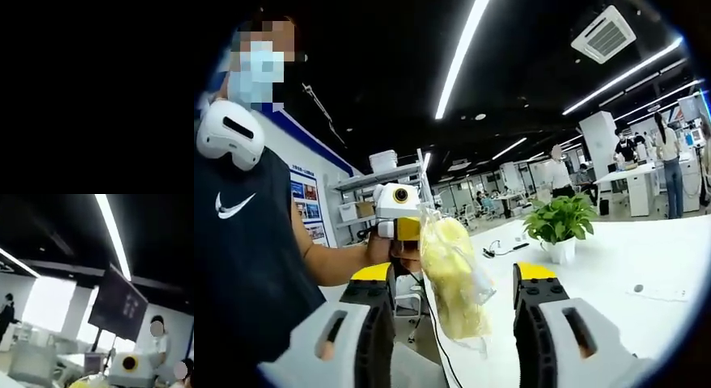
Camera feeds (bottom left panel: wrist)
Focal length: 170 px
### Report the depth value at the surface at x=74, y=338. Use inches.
The depth is 190.9 in.

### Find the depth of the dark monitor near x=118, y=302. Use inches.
That's 40.1 in.

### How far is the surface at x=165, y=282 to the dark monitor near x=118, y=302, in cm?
~308.4 cm

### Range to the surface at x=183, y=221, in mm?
Close to 2007 mm.

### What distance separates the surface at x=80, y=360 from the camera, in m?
2.454 m from the camera.

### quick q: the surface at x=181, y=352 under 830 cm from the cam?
yes

